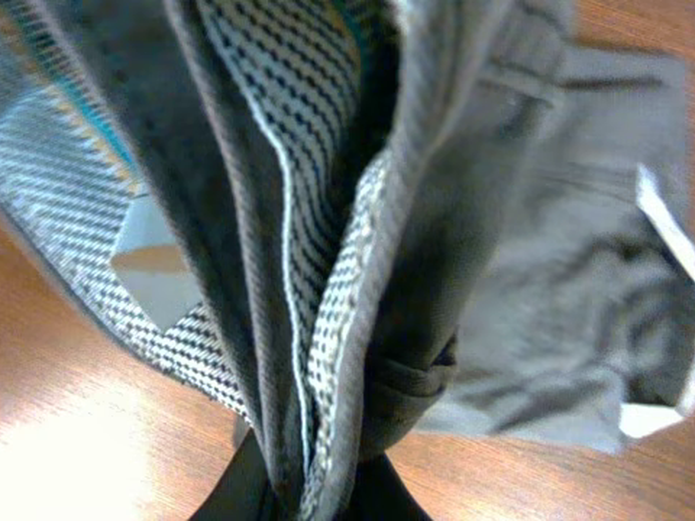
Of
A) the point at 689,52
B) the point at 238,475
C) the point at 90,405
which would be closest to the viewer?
the point at 238,475

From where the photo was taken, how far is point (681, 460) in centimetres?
37.3

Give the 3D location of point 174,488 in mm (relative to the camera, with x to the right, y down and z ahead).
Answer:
(-157, 207, 413)

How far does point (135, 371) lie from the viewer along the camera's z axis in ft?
1.358

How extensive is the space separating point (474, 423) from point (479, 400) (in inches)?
0.88

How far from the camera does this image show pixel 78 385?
41.9 cm

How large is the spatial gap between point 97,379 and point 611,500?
44.6cm

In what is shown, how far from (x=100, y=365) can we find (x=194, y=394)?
0.094 m

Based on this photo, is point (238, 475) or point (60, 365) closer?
point (238, 475)

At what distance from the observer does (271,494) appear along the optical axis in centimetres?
6.3

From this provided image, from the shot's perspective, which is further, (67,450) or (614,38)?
(67,450)

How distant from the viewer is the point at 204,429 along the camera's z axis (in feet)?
1.341

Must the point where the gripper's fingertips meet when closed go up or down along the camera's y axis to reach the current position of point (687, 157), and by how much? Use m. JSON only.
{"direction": "up", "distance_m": 0.112}

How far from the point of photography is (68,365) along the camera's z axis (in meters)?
0.420

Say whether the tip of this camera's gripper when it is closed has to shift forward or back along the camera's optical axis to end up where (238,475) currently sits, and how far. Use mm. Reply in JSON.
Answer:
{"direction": "back", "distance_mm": 30}

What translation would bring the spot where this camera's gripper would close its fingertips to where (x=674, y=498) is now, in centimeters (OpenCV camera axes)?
(25.7, 14.9, 28.0)

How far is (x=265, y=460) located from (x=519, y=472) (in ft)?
1.240

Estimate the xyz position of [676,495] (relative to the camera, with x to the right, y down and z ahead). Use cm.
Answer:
(25.2, 18.1, 37.4)

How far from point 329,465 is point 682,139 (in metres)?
0.409

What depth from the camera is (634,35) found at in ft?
1.206

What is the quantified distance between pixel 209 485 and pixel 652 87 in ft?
1.591

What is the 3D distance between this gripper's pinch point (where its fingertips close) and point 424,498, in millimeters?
347

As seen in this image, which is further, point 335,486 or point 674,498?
point 674,498

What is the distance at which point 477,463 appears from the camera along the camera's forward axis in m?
0.388

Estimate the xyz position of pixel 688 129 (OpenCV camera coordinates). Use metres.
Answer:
(0.254, -0.098, 0.366)

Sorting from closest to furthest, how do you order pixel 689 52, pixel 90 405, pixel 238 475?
pixel 238 475 → pixel 689 52 → pixel 90 405

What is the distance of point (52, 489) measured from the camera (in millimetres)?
424
